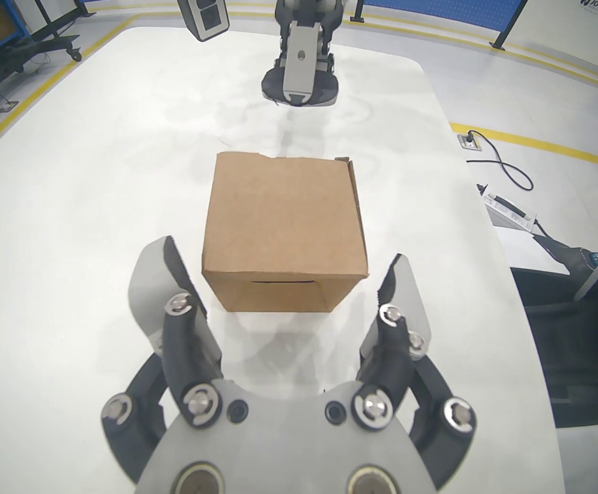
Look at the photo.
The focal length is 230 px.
the spot at pixel (374,196) or the spot at pixel (529,135) in front: The spot at pixel (374,196).
the spot at pixel (85,206) to the spot at pixel (529,135) straight line: 222 centimetres.
range to the spot at pixel (85,206): 20 centimetres.
d_depth(the spot at pixel (387,207), the spot at pixel (49,292)): 8 centimetres.
depth to the spot at pixel (262,346): 16 centimetres.
dist the spot at pixel (374,196) to the spot at pixel (400,412): 19 centimetres.
depth reading for the spot at pixel (400,412): 15 centimetres.
